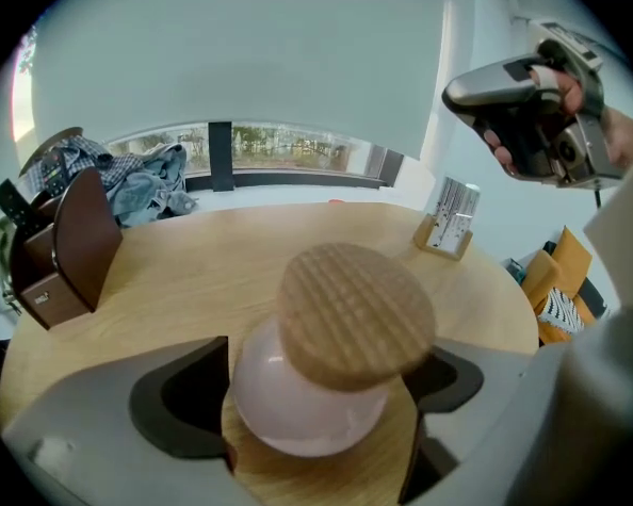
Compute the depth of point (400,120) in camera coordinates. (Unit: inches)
22
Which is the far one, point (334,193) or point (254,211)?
point (334,193)
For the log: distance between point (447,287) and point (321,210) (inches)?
11
